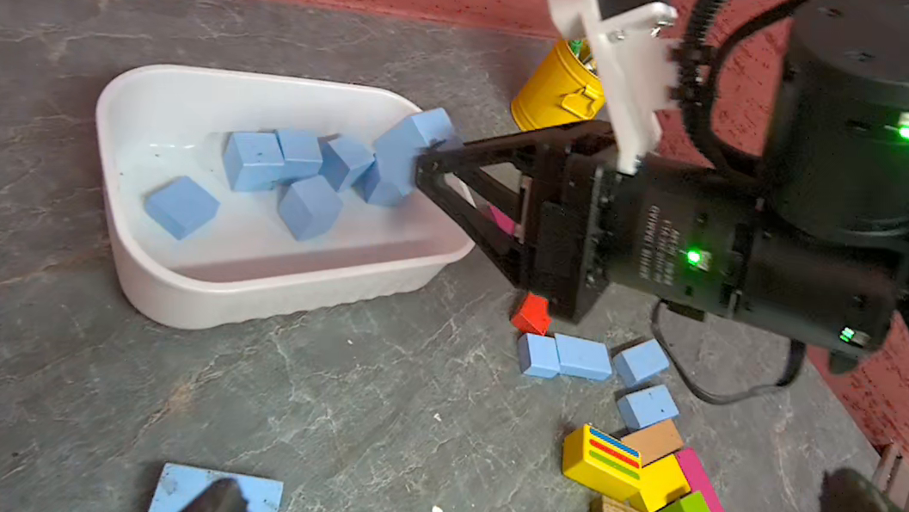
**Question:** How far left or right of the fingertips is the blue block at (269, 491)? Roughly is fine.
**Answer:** About 6in left, I think.

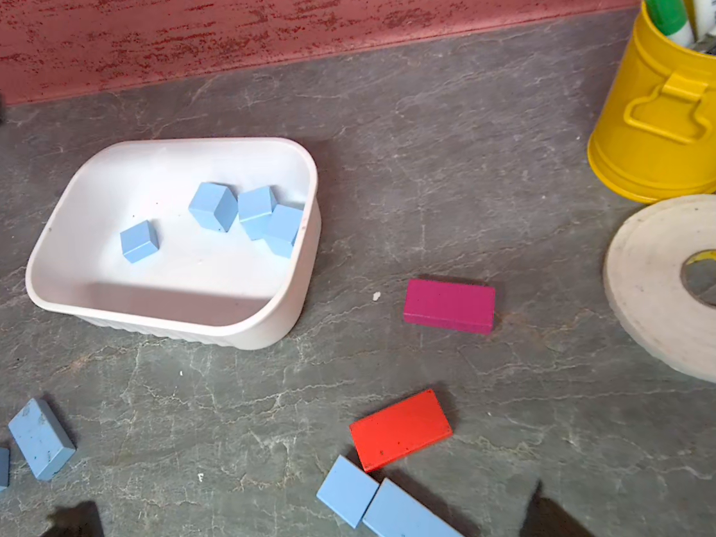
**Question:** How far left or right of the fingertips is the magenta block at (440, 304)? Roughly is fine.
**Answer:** About 4in right, I think.

